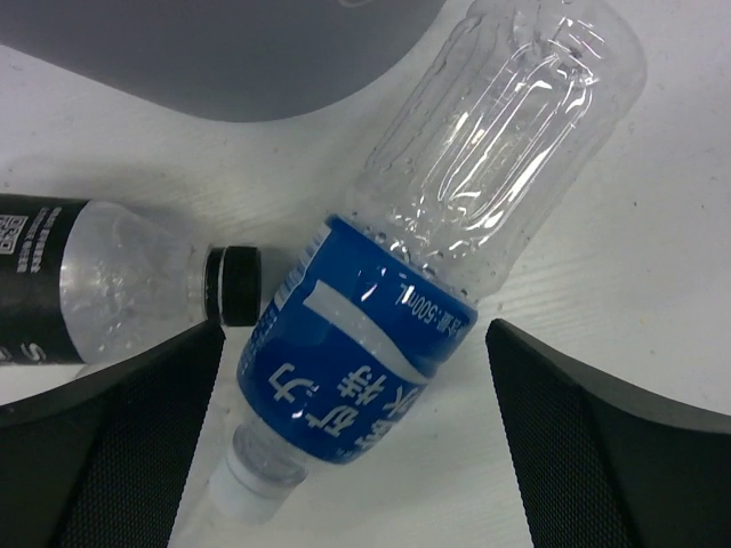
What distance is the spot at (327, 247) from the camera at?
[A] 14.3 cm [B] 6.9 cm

[A] 14.3 cm

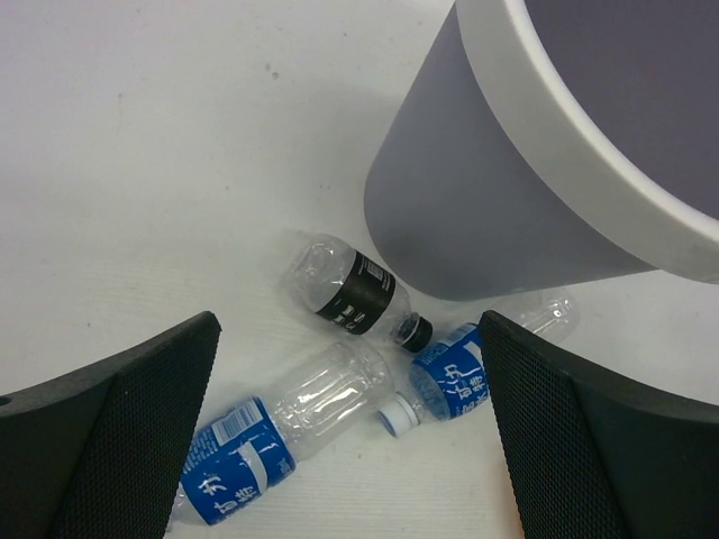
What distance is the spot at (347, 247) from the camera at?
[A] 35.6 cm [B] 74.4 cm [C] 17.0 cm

[A] 35.6 cm

